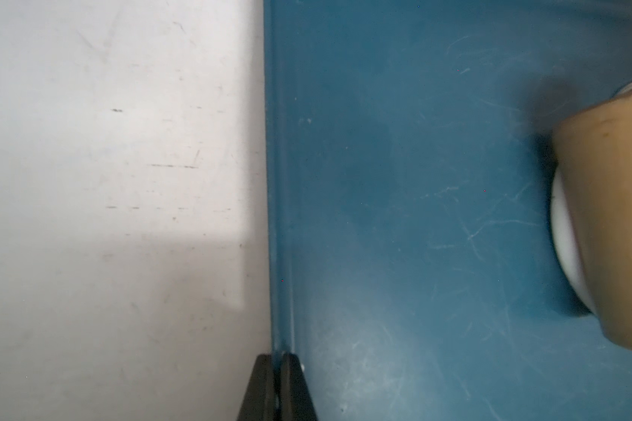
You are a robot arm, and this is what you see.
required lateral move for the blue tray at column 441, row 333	right
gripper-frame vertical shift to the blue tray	0.3 cm up
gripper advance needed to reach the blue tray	1.0 cm
